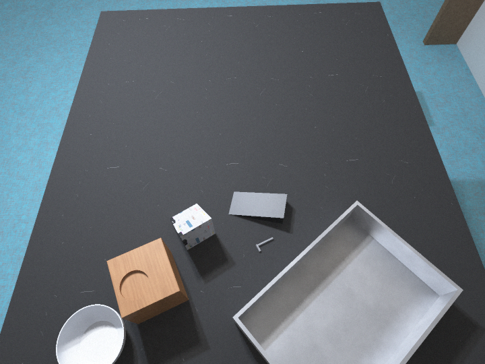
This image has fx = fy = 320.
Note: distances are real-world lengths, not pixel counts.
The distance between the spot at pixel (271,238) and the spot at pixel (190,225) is 14.8cm.
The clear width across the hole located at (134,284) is 4.3cm.
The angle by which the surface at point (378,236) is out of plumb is 0°.
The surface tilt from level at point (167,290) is 0°.
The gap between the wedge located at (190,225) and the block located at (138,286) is 2.6cm.
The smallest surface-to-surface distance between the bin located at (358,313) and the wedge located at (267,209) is 6.8cm.
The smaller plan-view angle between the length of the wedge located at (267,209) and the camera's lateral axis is 11°.
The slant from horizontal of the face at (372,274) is 0°.
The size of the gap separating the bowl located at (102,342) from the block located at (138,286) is 1.2cm.
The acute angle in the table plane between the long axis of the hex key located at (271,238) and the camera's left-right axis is 26°.
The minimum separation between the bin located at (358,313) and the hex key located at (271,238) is 5.6cm.
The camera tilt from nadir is 29°.
